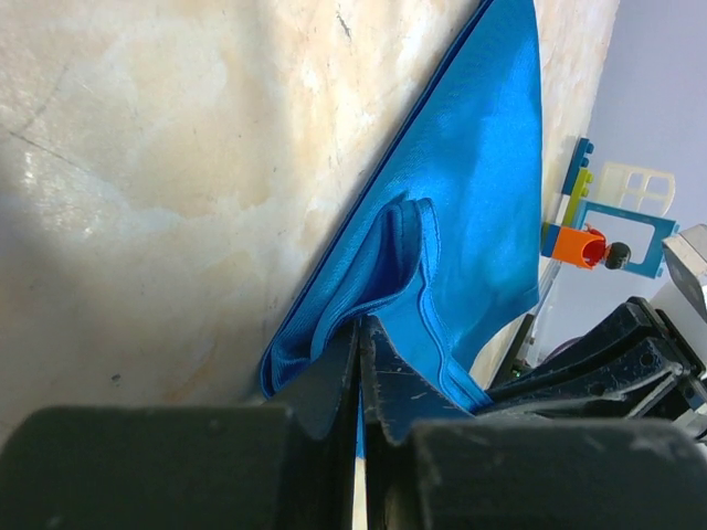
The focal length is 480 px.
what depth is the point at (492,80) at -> Roughly 187mm from the viewpoint.
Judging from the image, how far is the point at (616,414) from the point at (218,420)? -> About 309mm apart.
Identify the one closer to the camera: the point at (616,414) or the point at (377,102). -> Going with the point at (377,102).
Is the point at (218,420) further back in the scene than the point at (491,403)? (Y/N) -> N.
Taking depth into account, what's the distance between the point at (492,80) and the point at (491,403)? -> Looks like 208mm.
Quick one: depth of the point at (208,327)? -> The camera is 101mm from the point at (208,327).
